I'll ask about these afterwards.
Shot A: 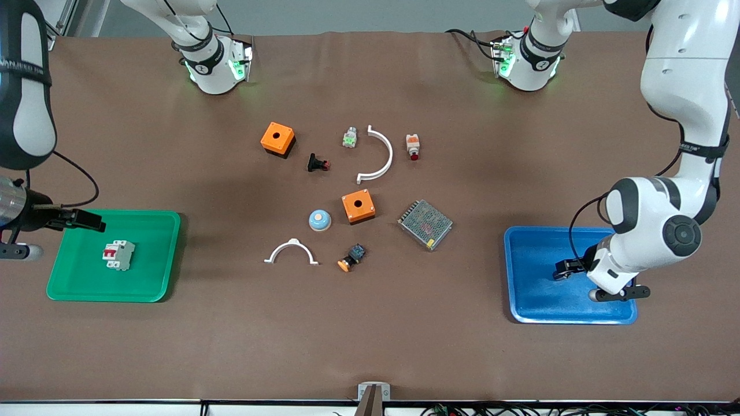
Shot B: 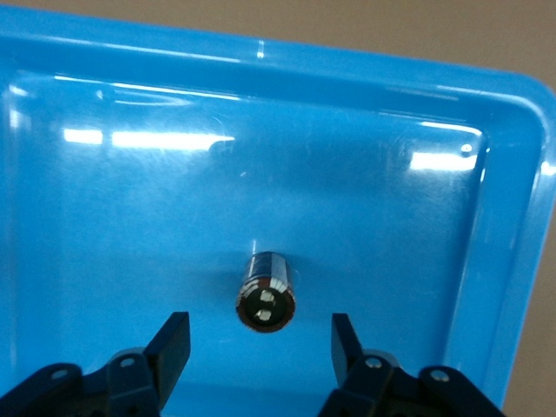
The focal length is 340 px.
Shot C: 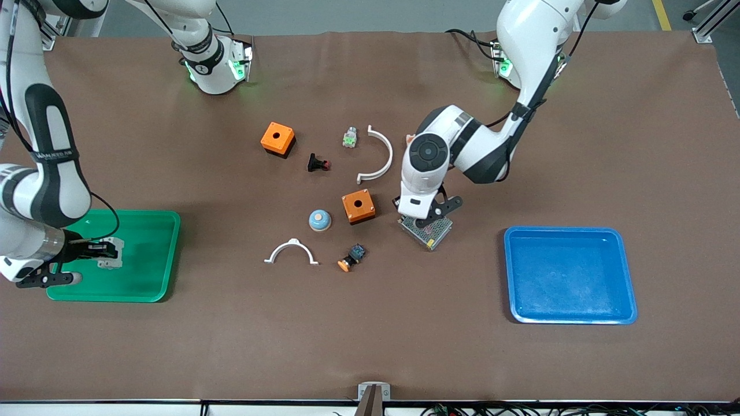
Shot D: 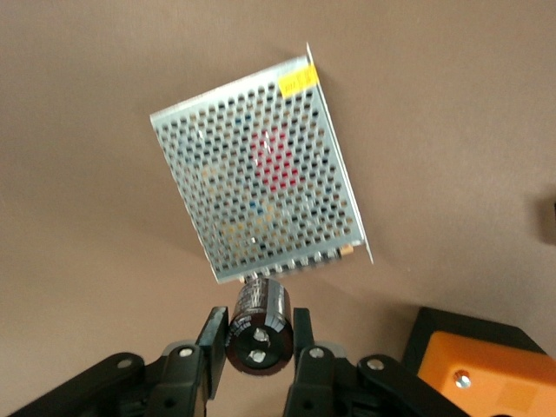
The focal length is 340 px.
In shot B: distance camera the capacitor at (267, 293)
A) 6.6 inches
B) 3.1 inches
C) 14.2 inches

A

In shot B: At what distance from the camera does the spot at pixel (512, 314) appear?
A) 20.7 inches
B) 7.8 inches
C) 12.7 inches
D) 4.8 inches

B

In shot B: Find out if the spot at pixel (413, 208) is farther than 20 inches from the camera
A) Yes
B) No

B

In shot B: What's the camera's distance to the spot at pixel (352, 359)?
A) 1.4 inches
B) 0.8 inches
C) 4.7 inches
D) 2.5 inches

C

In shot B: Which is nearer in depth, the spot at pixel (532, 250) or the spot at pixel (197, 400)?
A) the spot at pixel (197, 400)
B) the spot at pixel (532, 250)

B

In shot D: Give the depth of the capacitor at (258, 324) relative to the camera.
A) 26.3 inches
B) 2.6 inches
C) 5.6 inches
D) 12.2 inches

C

